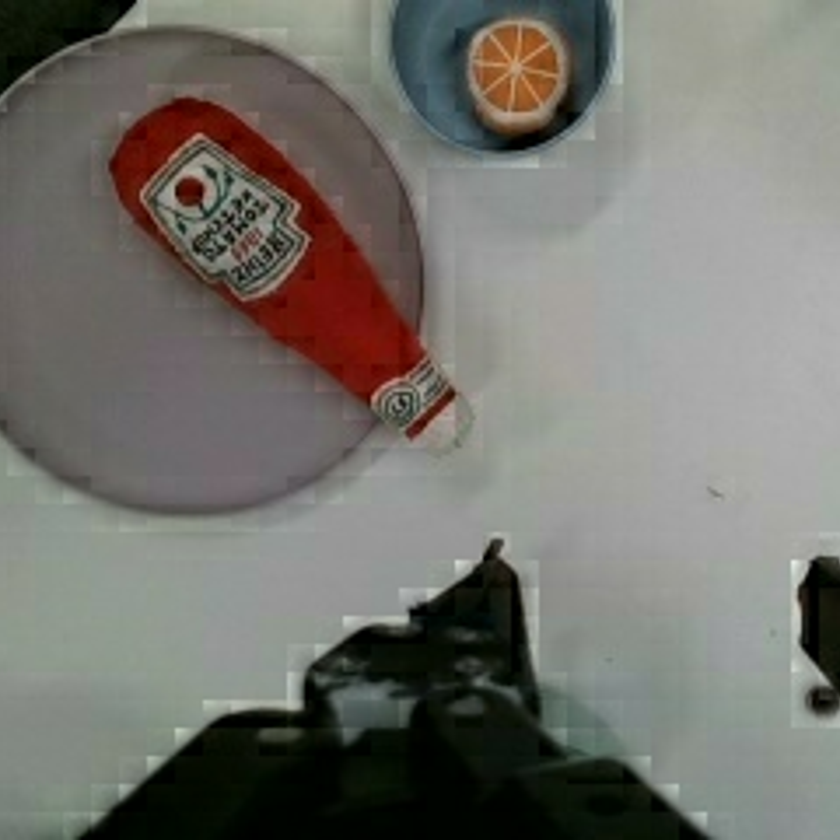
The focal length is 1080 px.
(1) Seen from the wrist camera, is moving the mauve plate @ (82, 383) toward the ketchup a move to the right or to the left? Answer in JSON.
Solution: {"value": "right"}
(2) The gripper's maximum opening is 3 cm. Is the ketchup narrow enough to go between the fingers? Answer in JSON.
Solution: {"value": false}
